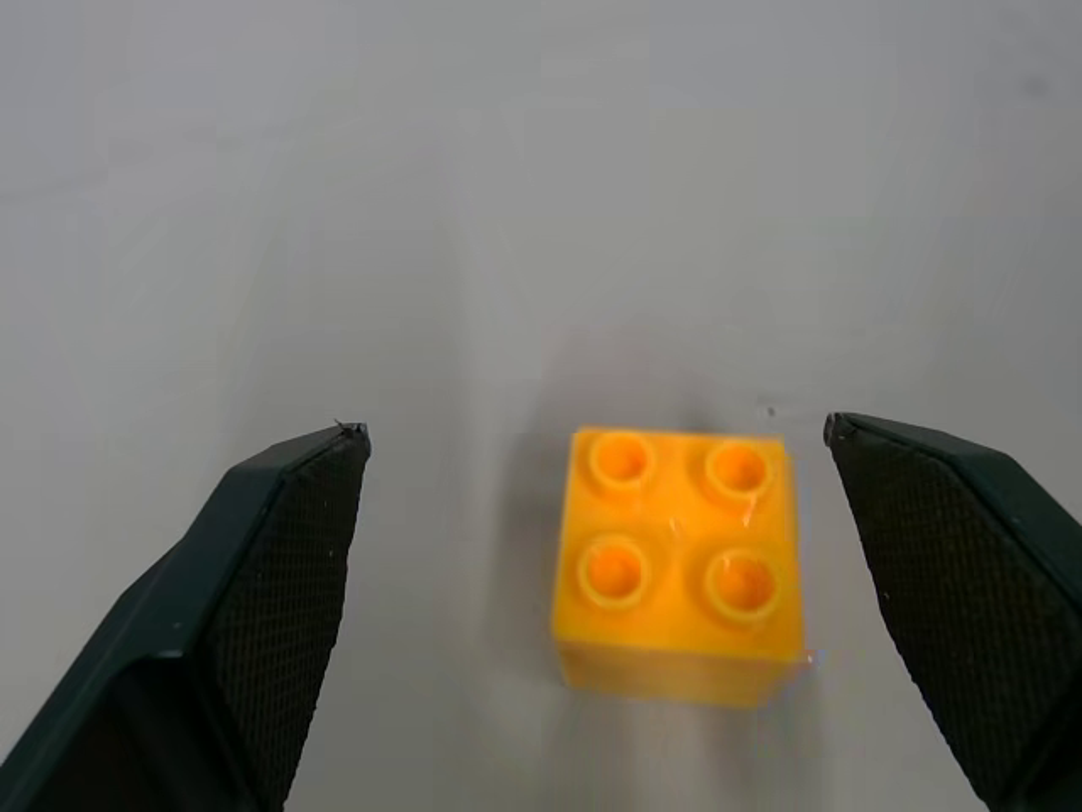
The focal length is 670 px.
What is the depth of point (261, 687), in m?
0.064
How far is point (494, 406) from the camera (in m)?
0.149
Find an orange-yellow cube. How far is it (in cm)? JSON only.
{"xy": [680, 559], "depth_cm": 9.7}
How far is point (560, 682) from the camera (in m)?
0.117
